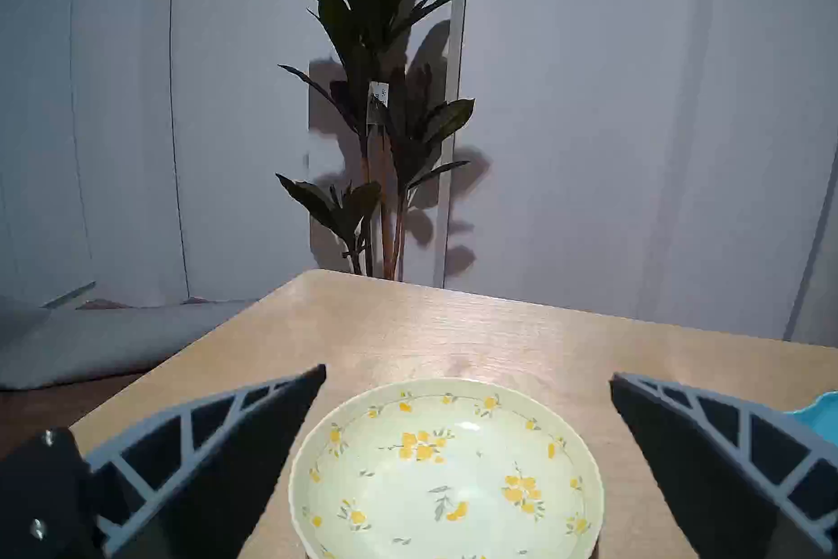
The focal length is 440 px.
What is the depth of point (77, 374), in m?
1.329
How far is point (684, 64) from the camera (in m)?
1.446
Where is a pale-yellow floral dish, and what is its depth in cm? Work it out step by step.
Pixel: (449, 500)
Endpoints: (289, 500), (603, 500)
Apparent size = 603 - 289 = 314 px
Actual size ≈ 17.2 cm
Depth = focal length × actual size / apparent size = 440 × 17.2 / 314 = 24.1 cm
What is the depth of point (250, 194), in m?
1.857
